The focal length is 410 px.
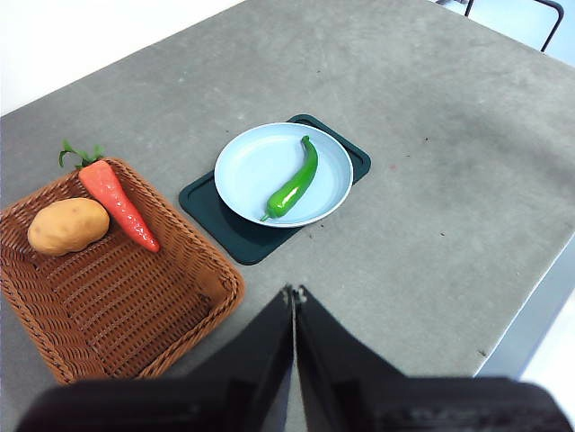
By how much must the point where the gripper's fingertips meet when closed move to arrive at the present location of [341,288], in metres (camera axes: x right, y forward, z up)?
(0.059, 0.394, -0.061)

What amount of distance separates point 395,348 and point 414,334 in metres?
0.030

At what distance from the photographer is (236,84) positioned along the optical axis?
0.746 metres

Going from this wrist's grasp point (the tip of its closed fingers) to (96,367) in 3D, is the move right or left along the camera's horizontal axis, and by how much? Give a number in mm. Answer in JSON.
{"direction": "left", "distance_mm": 207}

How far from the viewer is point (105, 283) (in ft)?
1.630

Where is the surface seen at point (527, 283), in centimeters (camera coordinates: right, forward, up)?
(30.0, 52.7, -8.6)

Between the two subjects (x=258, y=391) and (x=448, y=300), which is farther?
(x=448, y=300)

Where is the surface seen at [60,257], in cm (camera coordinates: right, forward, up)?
(-29.3, 51.5, -5.2)

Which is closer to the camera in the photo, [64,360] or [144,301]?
[64,360]

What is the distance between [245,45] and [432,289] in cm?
59.2

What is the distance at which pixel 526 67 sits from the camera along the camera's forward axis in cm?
79.5

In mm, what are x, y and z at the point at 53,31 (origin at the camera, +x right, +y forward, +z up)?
(-392, 665, 301)

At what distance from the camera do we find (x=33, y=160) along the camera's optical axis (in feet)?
2.056

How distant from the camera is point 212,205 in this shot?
58.3 centimetres

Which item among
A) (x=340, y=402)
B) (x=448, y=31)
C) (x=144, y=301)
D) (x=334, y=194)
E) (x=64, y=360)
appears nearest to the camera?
(x=340, y=402)

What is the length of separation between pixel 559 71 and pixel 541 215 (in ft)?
1.238

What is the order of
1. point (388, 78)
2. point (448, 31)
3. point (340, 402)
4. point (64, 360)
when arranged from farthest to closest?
1. point (448, 31)
2. point (388, 78)
3. point (64, 360)
4. point (340, 402)

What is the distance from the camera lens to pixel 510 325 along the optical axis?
0.494 m

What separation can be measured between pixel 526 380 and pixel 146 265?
0.473 m

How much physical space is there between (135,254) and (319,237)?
24.2cm

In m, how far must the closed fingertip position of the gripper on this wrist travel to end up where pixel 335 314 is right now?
0.388

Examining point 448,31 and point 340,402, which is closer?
point 340,402

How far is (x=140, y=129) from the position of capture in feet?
2.207

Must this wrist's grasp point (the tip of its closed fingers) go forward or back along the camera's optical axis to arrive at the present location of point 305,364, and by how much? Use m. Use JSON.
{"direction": "back", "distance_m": 0.021}

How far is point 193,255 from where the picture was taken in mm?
486

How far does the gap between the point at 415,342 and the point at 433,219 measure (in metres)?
0.185

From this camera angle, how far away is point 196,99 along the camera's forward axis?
0.719 meters
